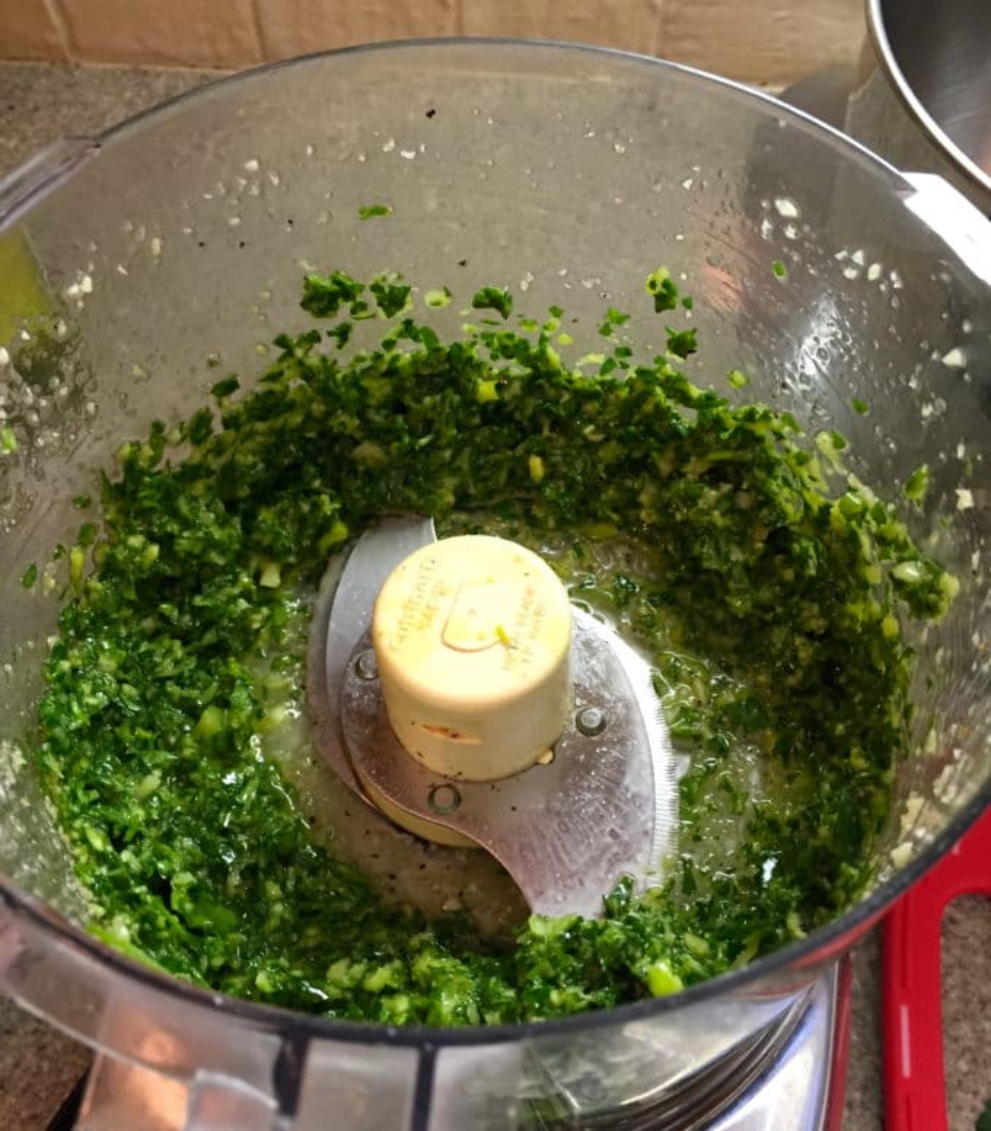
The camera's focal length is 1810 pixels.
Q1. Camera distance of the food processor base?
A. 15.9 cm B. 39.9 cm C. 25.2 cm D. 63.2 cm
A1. B

